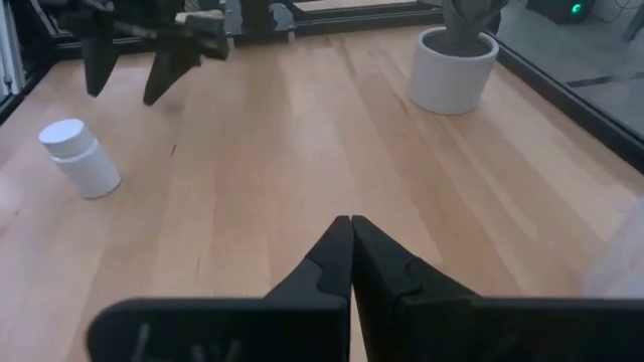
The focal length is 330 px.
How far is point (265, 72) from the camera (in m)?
0.494
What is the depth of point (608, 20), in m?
2.853
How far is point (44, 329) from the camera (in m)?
0.232
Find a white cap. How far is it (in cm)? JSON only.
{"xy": [65, 137], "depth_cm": 28.0}
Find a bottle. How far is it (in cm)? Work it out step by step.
Pixel: (78, 156)
Opposite edges: (63, 171), (99, 143)
Apparent span = √((99 - 63)² + (171 - 143)²) = 46 px
Physical span ≈ 4.0 cm
Depth = focal length · physical span / apparent span = 330 · 4.0 / 46 = 28.7 cm
